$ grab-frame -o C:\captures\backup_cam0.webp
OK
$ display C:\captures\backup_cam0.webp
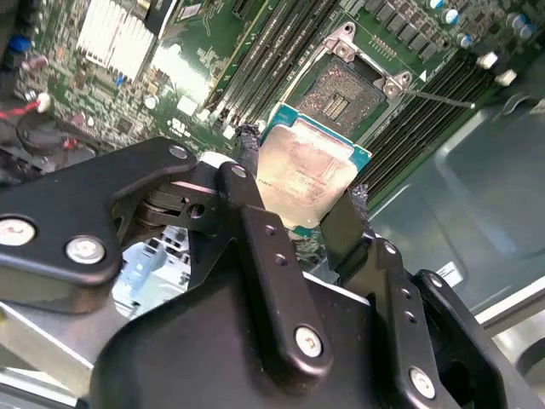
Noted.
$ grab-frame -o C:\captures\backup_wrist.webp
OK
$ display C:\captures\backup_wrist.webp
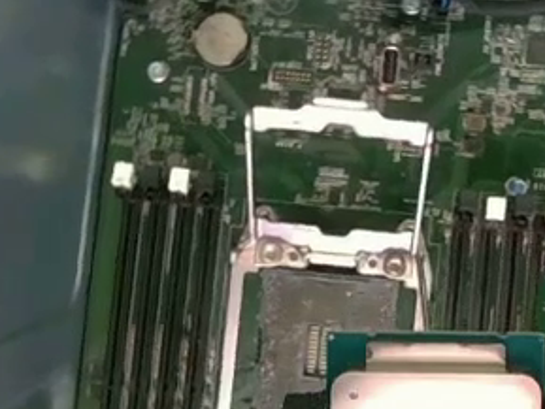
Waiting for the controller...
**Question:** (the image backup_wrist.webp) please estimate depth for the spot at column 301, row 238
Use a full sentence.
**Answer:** From the lens, the spot at column 301, row 238 is about 281 millimeters away.

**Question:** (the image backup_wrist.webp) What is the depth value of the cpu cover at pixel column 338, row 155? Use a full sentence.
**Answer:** The range from the camera to the cpu cover at pixel column 338, row 155 is 286 millimeters.

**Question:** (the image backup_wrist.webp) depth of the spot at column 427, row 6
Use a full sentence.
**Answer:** The camera is separated from the spot at column 427, row 6 by 279 millimeters.

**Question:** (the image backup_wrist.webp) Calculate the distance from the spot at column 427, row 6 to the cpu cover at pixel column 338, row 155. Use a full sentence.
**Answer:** The estimated distance from the cpu cover at pixel column 338, row 155 to the spot at column 427, row 6 is 67 millimeters.

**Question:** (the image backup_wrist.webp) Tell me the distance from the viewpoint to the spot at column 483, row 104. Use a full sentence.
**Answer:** The photo places the spot at column 483, row 104 at a depth of 278 millimeters.

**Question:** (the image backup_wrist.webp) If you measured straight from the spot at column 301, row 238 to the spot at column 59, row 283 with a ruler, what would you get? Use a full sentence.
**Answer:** The real-world distance between the spot at column 301, row 238 and the spot at column 59, row 283 is approximately 85 millimeters.

